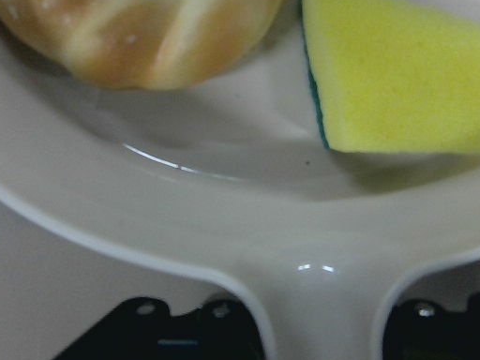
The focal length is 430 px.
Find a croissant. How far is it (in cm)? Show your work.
Position in the image: (165, 29)
Endpoints: (5, 24), (270, 24)
Size in the image = 270 - 5 = 265 px
Physical size ≈ 8.5 cm
Depth = focal length * physical size / size in the image = 430 * 8.5 / 265 = 13.8 cm
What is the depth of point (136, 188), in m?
0.152
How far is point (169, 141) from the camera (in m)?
0.162
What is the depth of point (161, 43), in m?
0.135
